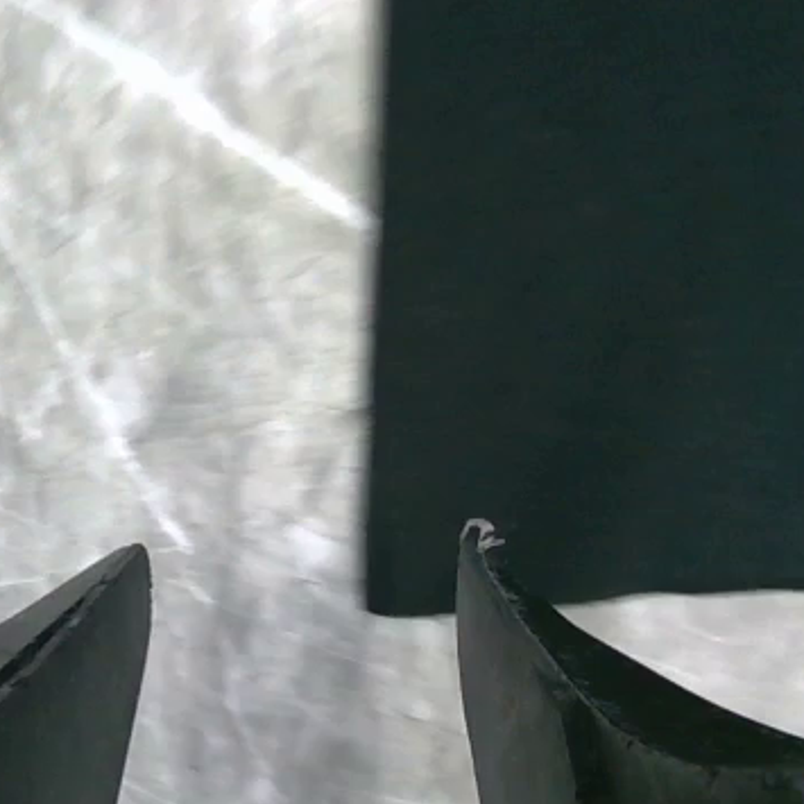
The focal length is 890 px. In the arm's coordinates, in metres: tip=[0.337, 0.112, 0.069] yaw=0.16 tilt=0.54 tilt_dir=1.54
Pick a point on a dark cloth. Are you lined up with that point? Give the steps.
Dark cloth: pixel (707, 304)
Going straight down, the gripper lands at: (282, 459)
Error right in the picture: about 0.094 m
Error up in the picture: about 0.034 m
Picture right, in the arm's axes = (cos(yaw), sin(yaw)) = (cos(0.16), sin(0.16)) = (0.987, 0.159)
Picture up, in the arm's axes = (-sin(yaw), cos(yaw)) = (-0.159, 0.987)
Move = error right * picture right + error up * picture up = 0.094 * (0.987, 0.159) + 0.034 * (-0.159, 0.987) = (0.087, 0.049) m
New position = tip + move = (0.337, 0.112) + (0.087, 0.049) = (0.424, 0.161) m
Distance to move = sqrt(0.087^2 + 0.049^2) = 0.100 m
Lined up (within 0.02 m)? 0.100 >= 0.02, so no
